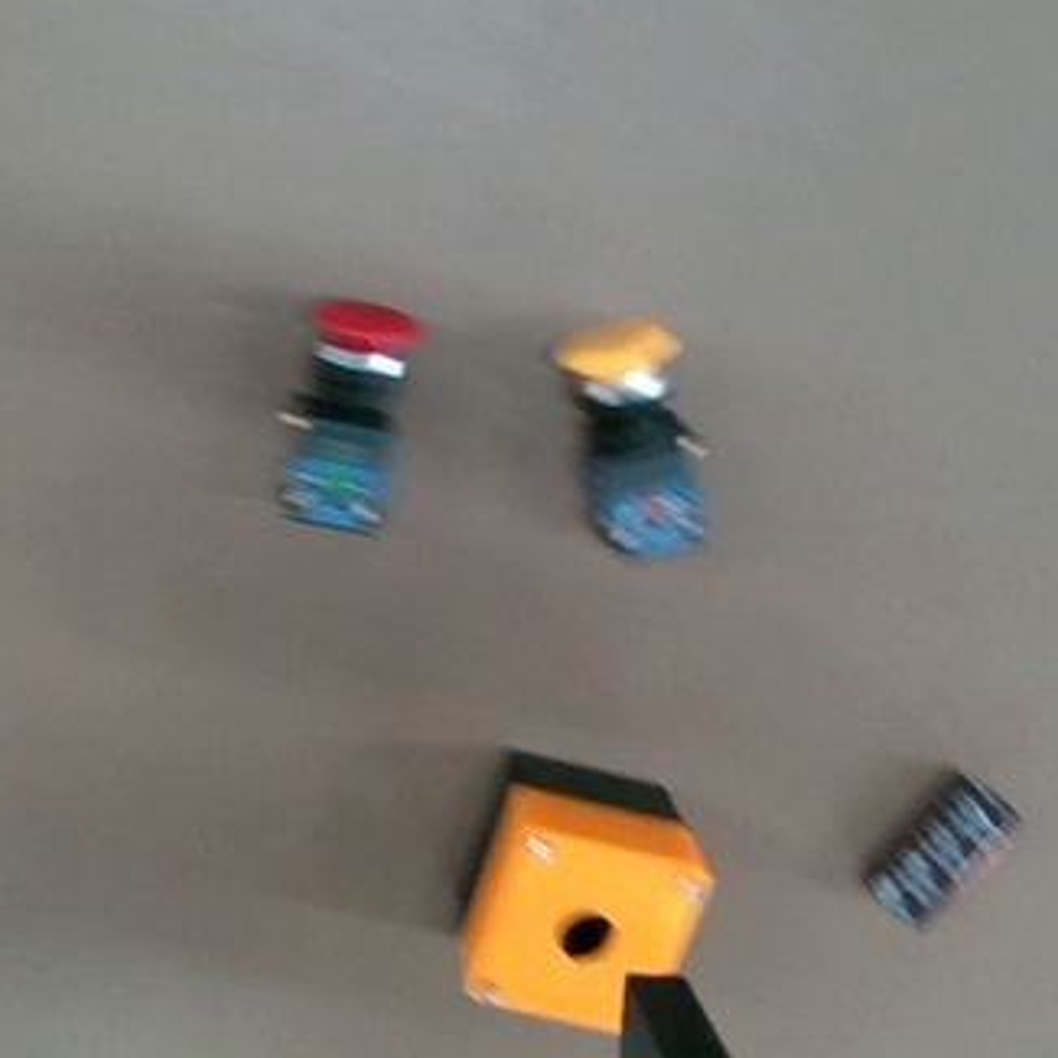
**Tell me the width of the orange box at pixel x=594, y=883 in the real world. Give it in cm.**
8.3 centimetres

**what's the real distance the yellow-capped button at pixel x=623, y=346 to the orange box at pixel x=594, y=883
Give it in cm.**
About 19.7 centimetres, straight-line.

